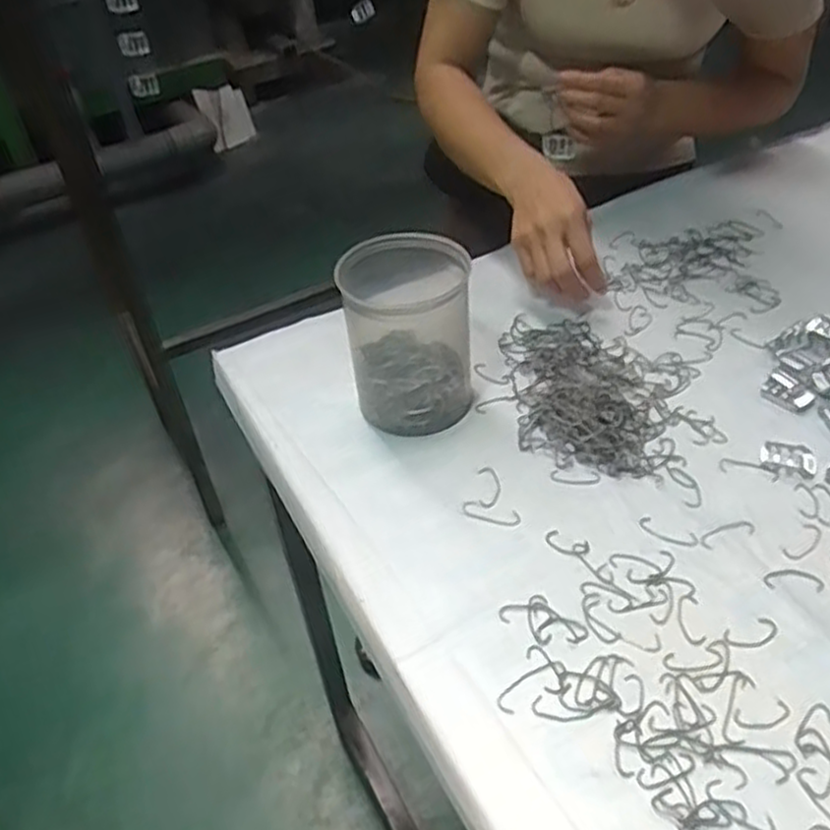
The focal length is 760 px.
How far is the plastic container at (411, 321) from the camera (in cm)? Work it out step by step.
Opposite edges: (402, 232), (402, 435)
Physical size ≈ 17.0 cm
Apparent size = 435 − 232 = 203 px
Distance = focal length × physical size ÷ apparent size = 760 × 17.0 ÷ 203 = 63.6 cm
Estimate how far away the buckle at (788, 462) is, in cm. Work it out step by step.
Opposite edges: (759, 452), (817, 465)
Physical size ≈ 4.6 cm
Apparent size = √((817 − 759)² + (465 − 452)²) = 59 px
Distance = focal length × physical size ÷ apparent size = 760 × 4.6 ÷ 59 = 59.3 cm
